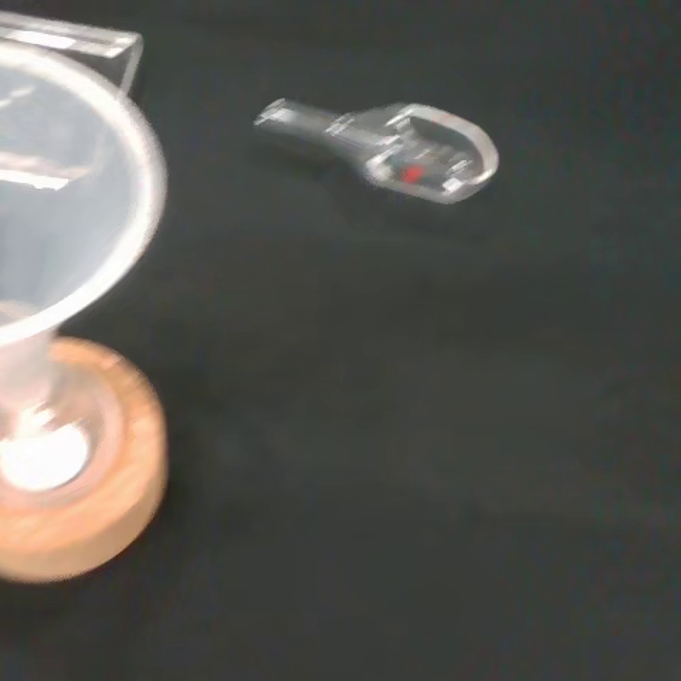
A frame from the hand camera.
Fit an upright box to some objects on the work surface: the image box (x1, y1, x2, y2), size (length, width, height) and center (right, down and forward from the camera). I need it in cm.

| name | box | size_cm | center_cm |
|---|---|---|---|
| clear plastic scoop | [255, 99, 498, 203] | [10.8, 3.5, 2.3] | [1.5, -9.1, 40.1] |

